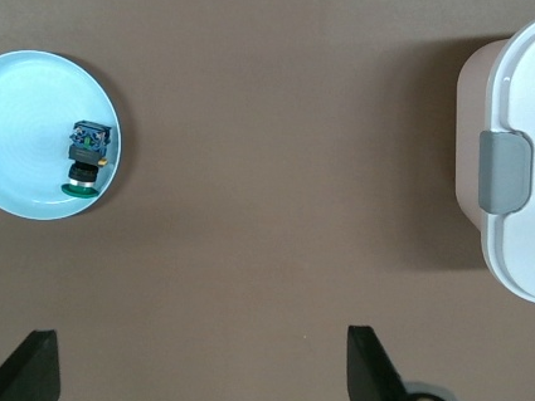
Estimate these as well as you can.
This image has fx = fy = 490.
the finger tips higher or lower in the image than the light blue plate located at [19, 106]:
lower
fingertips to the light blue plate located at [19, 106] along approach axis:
14.8 in
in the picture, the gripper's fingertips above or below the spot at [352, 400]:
above
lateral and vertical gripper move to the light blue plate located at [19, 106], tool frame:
9.0 in left, then 3.2 in up
